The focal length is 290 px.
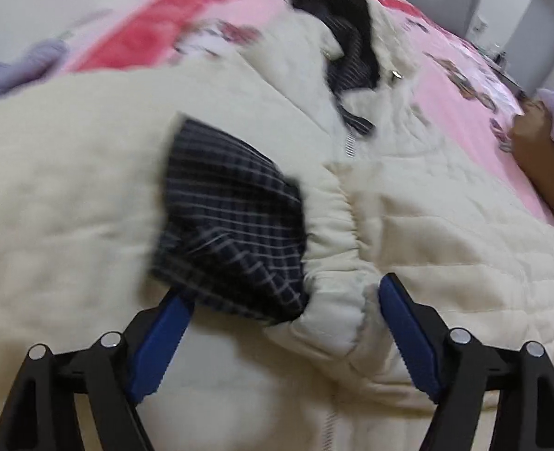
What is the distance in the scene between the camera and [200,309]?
4.46 inches

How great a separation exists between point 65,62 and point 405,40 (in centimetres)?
46.8

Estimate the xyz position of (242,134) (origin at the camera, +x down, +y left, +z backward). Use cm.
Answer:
(-5.3, 2.0, -16.1)

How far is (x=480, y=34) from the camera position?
123.1 cm

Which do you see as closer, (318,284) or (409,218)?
(318,284)

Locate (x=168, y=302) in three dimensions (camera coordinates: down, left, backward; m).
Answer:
(0.027, 0.038, -0.092)

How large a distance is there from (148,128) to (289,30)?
0.20 metres

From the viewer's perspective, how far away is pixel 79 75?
0.506ft

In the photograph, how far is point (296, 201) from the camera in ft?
0.44

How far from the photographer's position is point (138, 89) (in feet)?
0.51

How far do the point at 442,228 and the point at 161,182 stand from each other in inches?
5.45

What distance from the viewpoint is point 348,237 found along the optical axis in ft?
0.44

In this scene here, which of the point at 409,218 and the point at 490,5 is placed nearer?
the point at 409,218

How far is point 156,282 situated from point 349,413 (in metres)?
0.11

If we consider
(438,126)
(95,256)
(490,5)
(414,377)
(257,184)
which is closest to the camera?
(414,377)

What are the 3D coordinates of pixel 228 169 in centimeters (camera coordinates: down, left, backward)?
(-2.4, 2.2, -12.4)

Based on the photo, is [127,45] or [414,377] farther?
[127,45]

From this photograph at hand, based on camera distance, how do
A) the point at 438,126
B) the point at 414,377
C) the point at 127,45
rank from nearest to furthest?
the point at 414,377 < the point at 127,45 < the point at 438,126

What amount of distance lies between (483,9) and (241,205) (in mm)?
2134

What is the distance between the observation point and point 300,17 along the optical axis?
265mm

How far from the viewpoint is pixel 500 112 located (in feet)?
1.63

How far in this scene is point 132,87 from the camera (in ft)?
0.51
